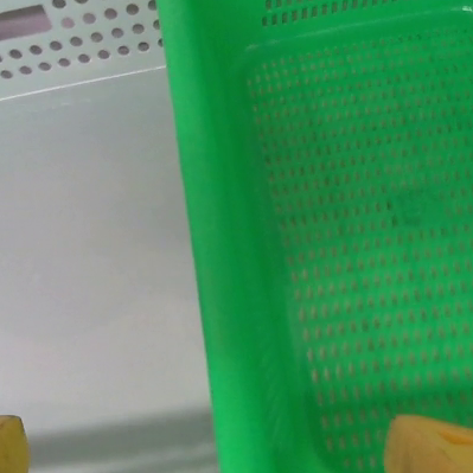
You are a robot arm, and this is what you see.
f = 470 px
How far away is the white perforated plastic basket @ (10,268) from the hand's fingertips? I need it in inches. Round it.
10
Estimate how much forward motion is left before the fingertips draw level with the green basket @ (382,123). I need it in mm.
245
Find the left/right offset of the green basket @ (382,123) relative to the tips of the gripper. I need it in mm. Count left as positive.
-118
